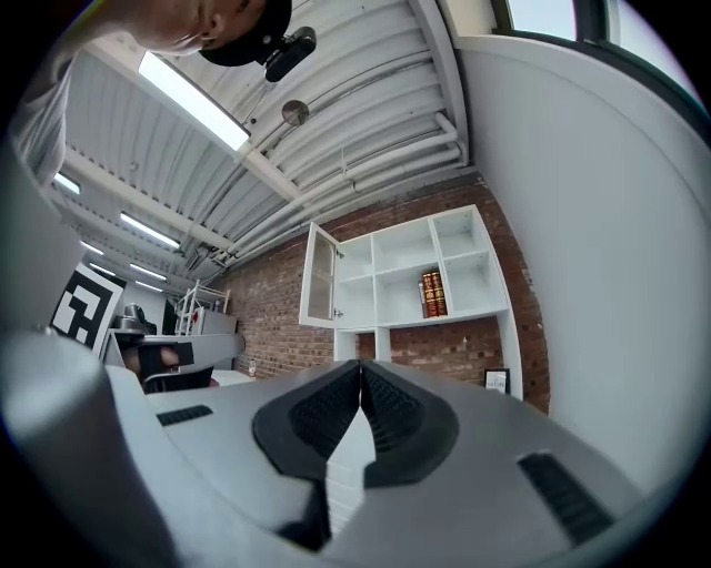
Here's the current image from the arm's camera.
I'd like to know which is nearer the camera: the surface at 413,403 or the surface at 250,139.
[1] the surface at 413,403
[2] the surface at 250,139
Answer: 1
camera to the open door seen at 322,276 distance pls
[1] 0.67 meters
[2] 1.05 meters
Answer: 2
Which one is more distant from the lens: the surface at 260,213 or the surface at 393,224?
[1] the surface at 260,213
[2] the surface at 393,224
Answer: 1
